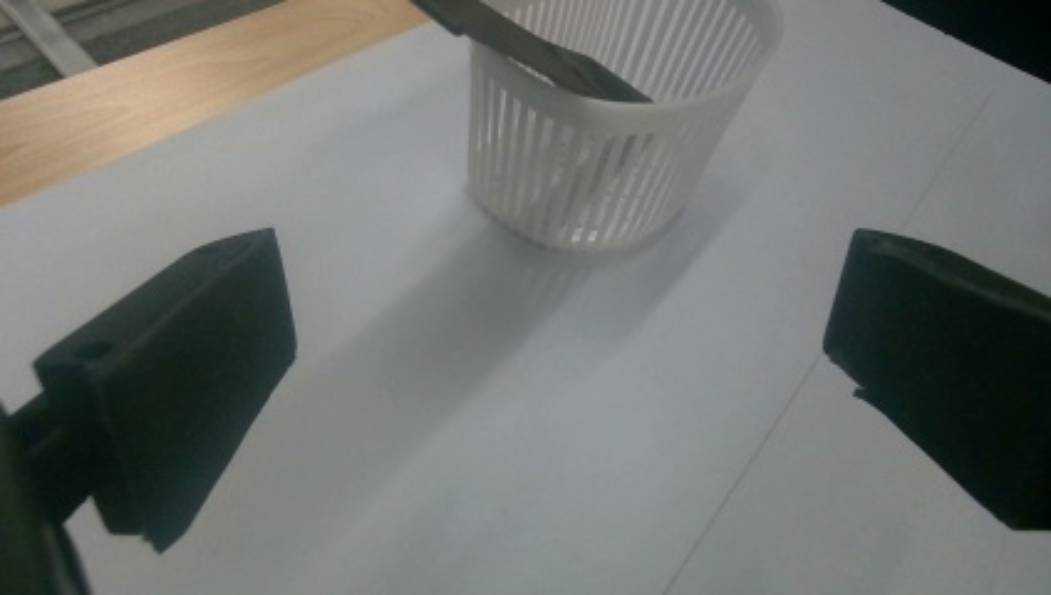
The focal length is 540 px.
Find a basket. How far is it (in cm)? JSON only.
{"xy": [620, 117], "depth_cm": 17.8}
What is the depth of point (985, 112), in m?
0.379
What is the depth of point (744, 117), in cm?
33.7
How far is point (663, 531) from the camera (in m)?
0.196
